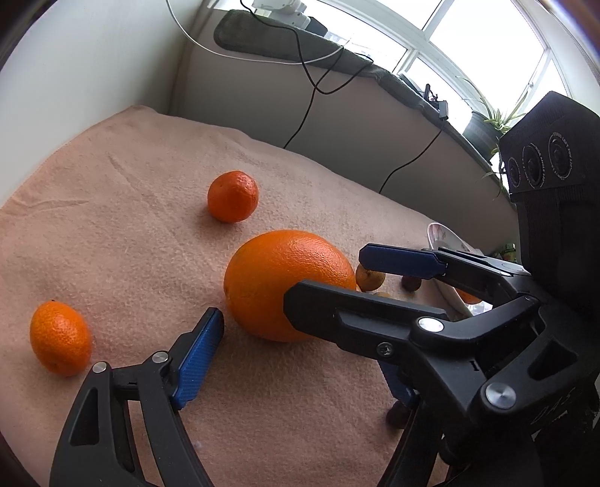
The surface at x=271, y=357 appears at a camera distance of 12 cm.
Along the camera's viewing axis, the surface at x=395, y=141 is 42 cm out.
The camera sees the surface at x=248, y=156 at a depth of 25 cm.
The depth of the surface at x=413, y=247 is 29 cm.
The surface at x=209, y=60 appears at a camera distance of 30 cm.
